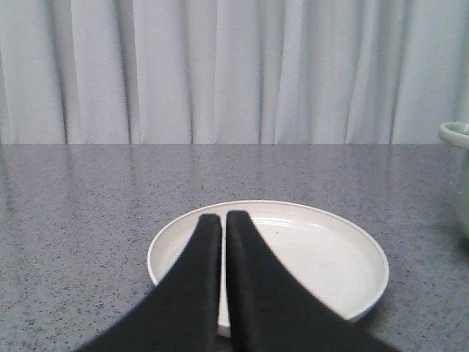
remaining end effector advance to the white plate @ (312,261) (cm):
19.2
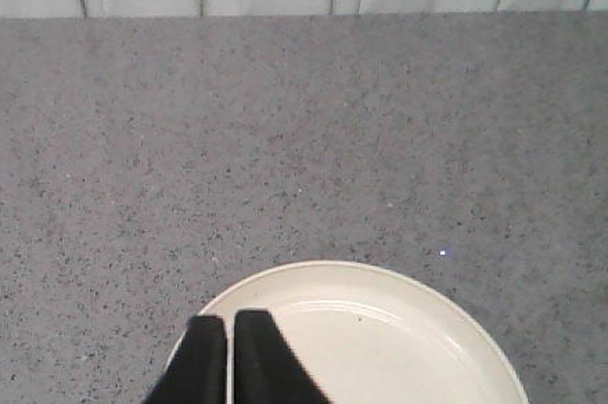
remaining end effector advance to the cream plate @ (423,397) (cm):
21.0
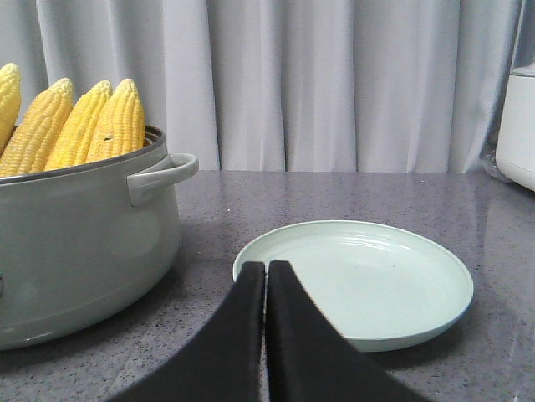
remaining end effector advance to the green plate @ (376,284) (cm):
20.9
